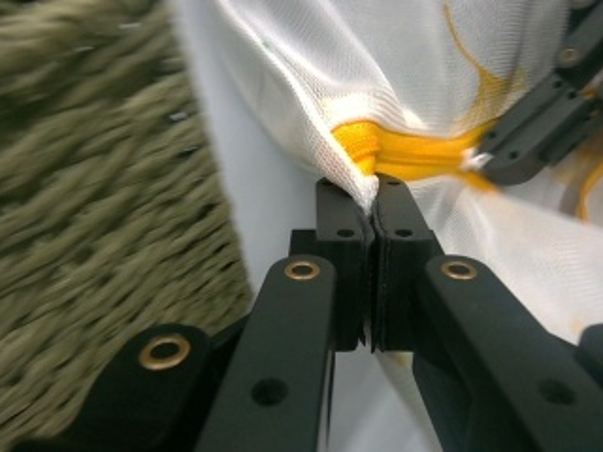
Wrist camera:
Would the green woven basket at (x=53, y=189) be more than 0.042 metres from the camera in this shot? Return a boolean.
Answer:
true
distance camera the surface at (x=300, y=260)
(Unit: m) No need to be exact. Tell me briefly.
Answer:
The depth is 0.08 metres.
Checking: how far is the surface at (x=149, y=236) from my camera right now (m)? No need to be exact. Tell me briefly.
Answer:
About 0.10 metres.
